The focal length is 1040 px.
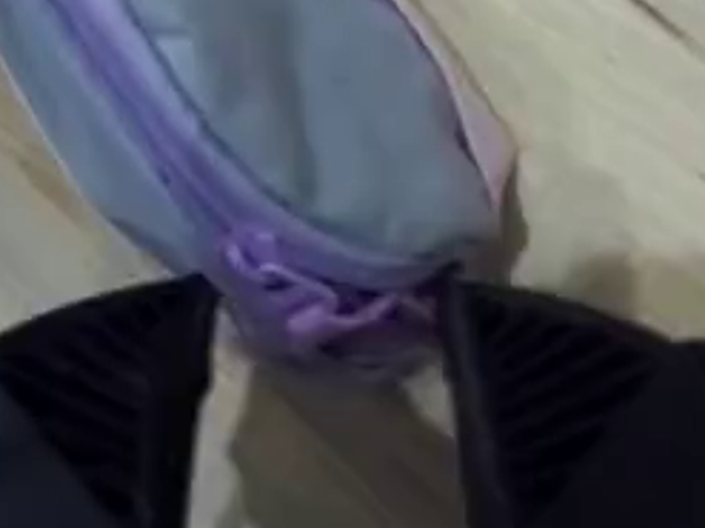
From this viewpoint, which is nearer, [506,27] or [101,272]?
[506,27]

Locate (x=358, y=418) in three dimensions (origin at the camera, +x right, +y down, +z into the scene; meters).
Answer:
(0.001, 0.038, 0.261)

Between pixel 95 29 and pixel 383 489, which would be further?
pixel 383 489

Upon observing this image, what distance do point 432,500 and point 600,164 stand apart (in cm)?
9.0

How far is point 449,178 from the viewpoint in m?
0.215

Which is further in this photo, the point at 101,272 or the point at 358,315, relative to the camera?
the point at 101,272

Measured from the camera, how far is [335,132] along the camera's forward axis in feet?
0.681

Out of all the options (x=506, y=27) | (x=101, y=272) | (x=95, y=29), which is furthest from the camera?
(x=101, y=272)

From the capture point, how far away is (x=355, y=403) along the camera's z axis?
0.858 ft

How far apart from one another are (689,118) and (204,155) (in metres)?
0.116

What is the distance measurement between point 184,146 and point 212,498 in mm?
109

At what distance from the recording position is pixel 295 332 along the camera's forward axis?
203mm

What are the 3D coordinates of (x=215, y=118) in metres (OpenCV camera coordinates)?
(-0.026, -0.028, 0.198)

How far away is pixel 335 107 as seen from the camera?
0.210 meters

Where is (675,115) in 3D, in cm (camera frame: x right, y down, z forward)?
(7.5, -3.5, 24.3)

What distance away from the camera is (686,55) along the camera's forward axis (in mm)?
243

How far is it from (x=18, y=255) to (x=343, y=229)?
12.3 centimetres

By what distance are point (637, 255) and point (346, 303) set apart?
79 mm

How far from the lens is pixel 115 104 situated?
0.670 ft

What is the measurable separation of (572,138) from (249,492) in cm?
11.9

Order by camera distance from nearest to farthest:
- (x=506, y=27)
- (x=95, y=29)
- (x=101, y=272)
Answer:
1. (x=95, y=29)
2. (x=506, y=27)
3. (x=101, y=272)

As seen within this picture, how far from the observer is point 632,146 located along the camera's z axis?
24.6cm

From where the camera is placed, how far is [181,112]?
197mm
